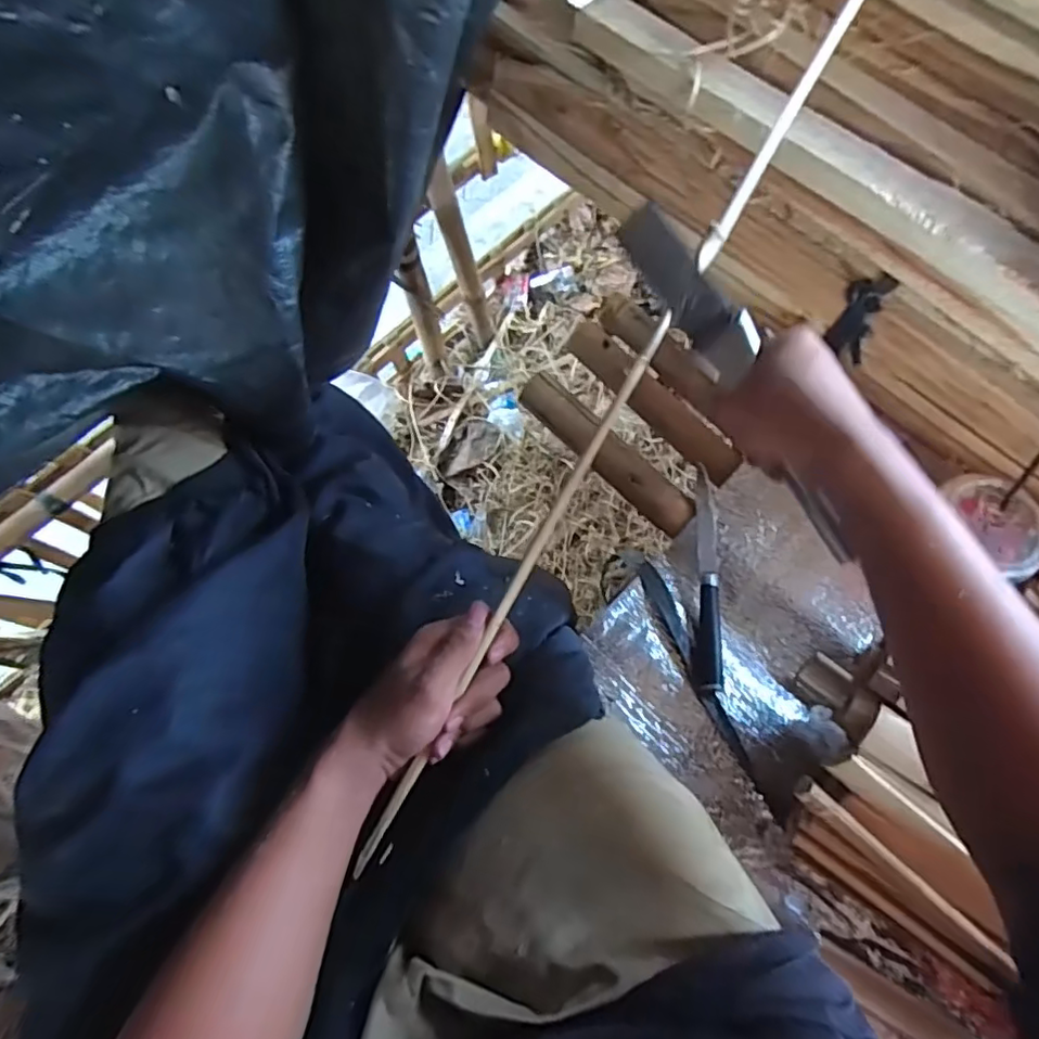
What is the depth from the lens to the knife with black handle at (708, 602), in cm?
62.6
